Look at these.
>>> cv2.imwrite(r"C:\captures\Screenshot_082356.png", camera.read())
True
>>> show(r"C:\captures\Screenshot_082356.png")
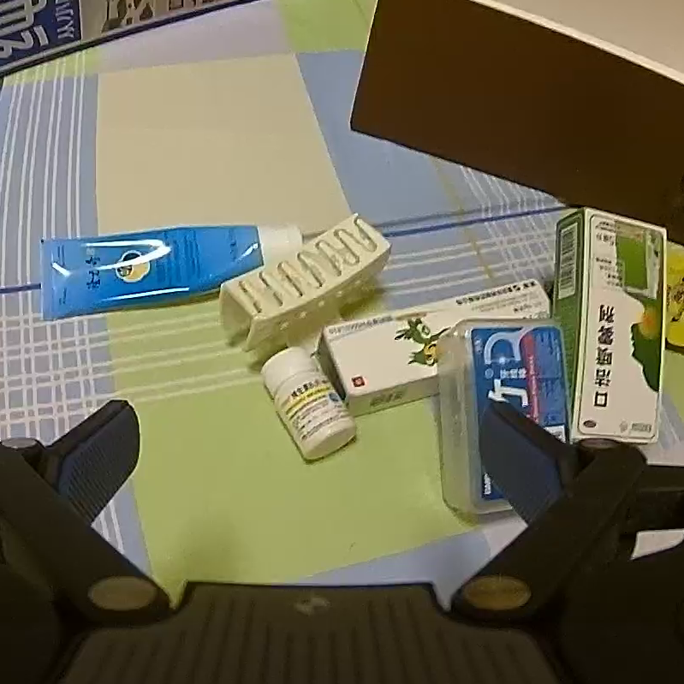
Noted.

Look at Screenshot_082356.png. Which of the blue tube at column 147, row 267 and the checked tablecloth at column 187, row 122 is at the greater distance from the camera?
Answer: The checked tablecloth
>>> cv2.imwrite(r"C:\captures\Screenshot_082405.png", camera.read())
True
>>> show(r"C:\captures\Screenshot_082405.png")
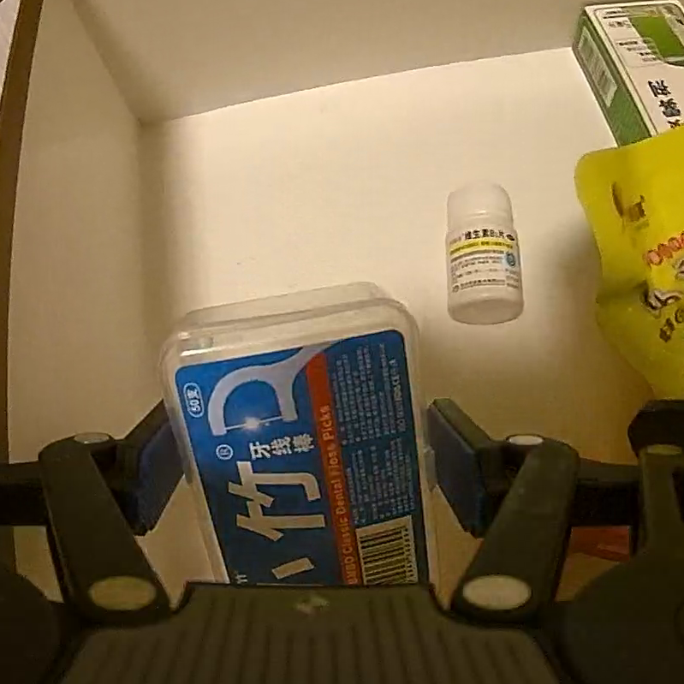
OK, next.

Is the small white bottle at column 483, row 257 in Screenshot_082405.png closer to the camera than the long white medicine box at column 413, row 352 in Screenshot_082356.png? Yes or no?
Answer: Yes
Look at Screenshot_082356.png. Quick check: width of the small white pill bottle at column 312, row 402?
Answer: Roughly 2.8 cm
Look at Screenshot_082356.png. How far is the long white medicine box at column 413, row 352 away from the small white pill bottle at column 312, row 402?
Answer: Roughly 5.7 cm
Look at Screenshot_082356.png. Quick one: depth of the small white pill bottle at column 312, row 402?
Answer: Roughly 27.7 cm
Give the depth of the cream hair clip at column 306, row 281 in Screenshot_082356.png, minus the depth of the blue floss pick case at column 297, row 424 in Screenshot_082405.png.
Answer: 17.0 cm
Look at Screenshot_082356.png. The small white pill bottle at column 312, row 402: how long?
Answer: Roughly 5.2 cm
